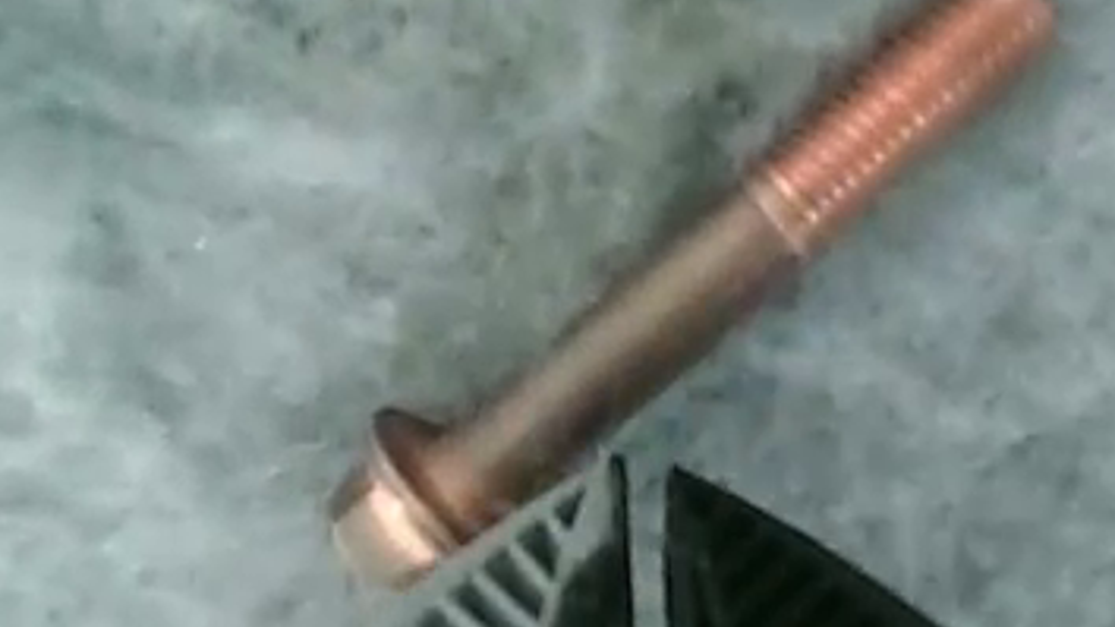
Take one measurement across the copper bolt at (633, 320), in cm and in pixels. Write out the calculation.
Actual size ≈ 8.2 cm
Edges: (338, 543), (1053, 6)
Size in the image = √((1053 − 338)² + (543 − 6)²) = 894 px
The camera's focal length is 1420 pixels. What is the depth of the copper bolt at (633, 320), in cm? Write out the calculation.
Depth = focal length × actual size / size in the image = 1420 × 8.2 / 894 = 13.0 cm
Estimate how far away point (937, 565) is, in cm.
14.6
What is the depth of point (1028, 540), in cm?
14.5
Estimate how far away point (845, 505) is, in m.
0.144
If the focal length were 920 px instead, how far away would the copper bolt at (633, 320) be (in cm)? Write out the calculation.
Depth = focal length × actual size / size in the image = 920 × 8.2 / 894 = 8.4 cm
